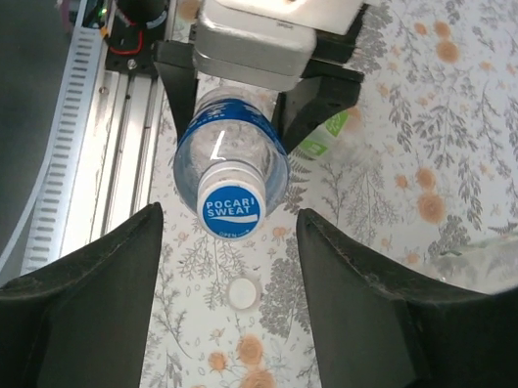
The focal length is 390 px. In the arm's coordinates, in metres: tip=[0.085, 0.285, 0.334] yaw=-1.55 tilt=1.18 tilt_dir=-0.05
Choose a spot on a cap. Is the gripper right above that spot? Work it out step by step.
Cap: at (232, 207)
Where the gripper would land: (224, 221)
Error right in the image ≈ 0.003 m
Error up in the image ≈ 0.006 m
Image right, in the arm's axes = (cos(yaw), sin(yaw)) = (cos(-1.55), sin(-1.55)) = (0.021, -1.000)
Image up, in the arm's axes = (-sin(yaw), cos(yaw)) = (1.000, 0.021)
Move = error right × image right + error up × image up = 0.003 × (0.021, -1.000) + 0.006 × (1.000, 0.021) = (0.006, -0.003) m
Target = tip + move = (0.085, 0.285) + (0.006, -0.003) = (0.091, 0.282) m
Length of the move = √(0.006² + (-0.003)²) = 0.007 m
Lined up (within 0.02 m)? 0.007 < 0.02, so yes
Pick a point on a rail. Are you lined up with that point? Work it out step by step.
Rail: at (115, 158)
Where the gripper would land: (224, 221)
Error right in the image ≈ -0.091 m
Error up in the image ≈ 0.126 m
Image right, in the arm's axes = (cos(yaw), sin(yaw)) = (cos(-1.55), sin(-1.55)) = (0.021, -1.000)
Image up, in the arm's axes = (-sin(yaw), cos(yaw)) = (1.000, 0.021)
Move = error right × image right + error up × image up = -0.091 × (0.021, -1.000) + 0.126 × (1.000, 0.021) = (0.124, 0.094) m
Target = tip + move = (0.085, 0.285) + (0.124, 0.094) = (0.209, 0.379) m
Length of the move = √(0.124² + 0.094²) = 0.156 m
Lined up (within 0.02 m)? 0.156 ≥ 0.02, so no
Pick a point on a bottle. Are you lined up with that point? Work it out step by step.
Bottle: at (230, 153)
Where the gripper would land: (224, 221)
Error right in the image ≈ 0.006 m
Error up in the image ≈ 0.037 m
Image right, in the arm's axes = (cos(yaw), sin(yaw)) = (cos(-1.55), sin(-1.55)) = (0.021, -1.000)
Image up, in the arm's axes = (-sin(yaw), cos(yaw)) = (1.000, 0.021)
Move = error right × image right + error up × image up = 0.006 × (0.021, -1.000) + 0.037 × (1.000, 0.021) = (0.037, -0.005) m
Target = tip + move = (0.085, 0.285) + (0.037, -0.005) = (0.122, 0.280) m
Length of the move = √(0.037² + (-0.005)²) = 0.037 m
Lined up (within 0.02 m)? 0.037 ≥ 0.02, so no
